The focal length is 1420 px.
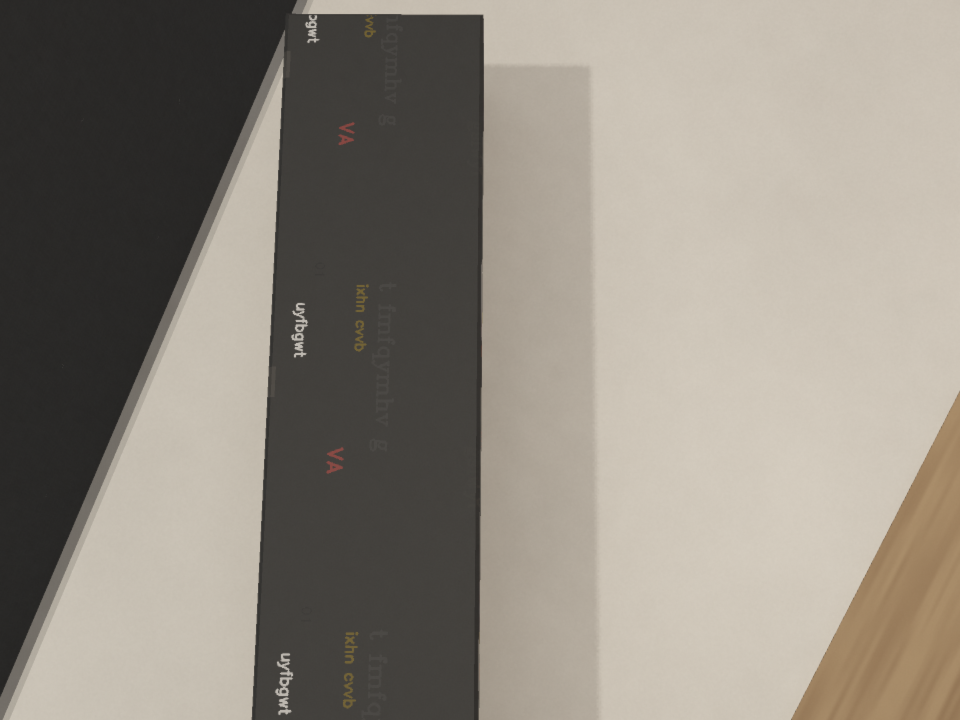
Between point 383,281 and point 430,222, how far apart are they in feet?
0.052

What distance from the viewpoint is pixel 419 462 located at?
27.7 cm

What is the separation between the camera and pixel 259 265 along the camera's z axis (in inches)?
12.91

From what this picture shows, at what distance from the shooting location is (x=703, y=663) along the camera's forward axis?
0.997ft

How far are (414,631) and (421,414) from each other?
42mm

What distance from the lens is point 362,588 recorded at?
27.1cm

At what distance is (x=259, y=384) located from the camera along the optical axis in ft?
1.052

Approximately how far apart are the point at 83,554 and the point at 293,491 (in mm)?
64

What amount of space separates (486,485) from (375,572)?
0.049 metres

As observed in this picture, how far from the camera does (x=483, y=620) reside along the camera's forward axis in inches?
12.07

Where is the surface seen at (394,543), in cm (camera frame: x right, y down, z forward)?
(-1.6, 3.5, 27.3)

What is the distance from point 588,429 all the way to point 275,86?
0.366ft

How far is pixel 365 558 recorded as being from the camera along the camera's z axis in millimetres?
272

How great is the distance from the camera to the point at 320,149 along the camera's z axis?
29.5cm

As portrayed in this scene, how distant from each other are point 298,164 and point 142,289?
755mm

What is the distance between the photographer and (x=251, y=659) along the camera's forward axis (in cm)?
30.5

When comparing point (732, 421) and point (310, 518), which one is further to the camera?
point (732, 421)

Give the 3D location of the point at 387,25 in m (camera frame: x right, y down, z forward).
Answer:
(-0.020, -0.071, 0.302)

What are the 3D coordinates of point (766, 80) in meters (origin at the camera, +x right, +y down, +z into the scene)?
(0.068, -0.067, 0.340)

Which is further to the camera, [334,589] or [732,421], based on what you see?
[732,421]
